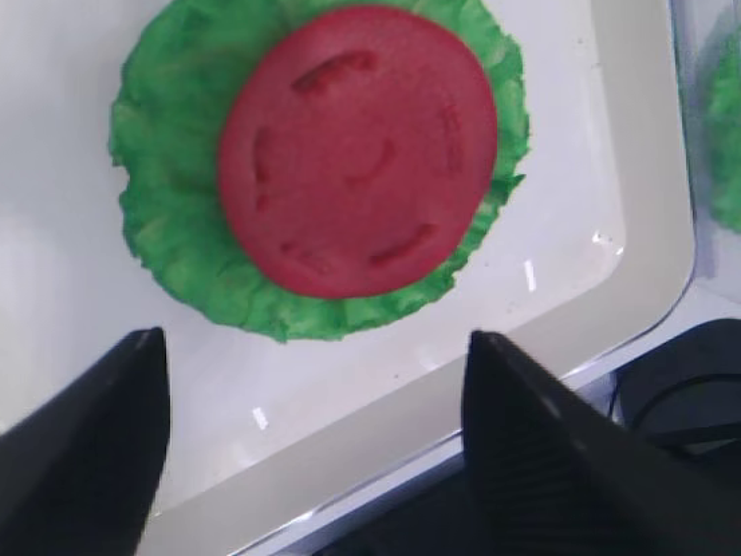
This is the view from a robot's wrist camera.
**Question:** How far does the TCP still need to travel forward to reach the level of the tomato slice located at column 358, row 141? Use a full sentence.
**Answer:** The axial distance from the jaws to the tomato slice located at column 358, row 141 is 6.8 centimeters.

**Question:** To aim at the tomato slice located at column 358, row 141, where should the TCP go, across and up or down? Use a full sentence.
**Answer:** Aiming the tool tip at the tomato slice located at column 358, row 141 without moving forward requires 1.2 centimeters to the right and 2.2 centimeters up.

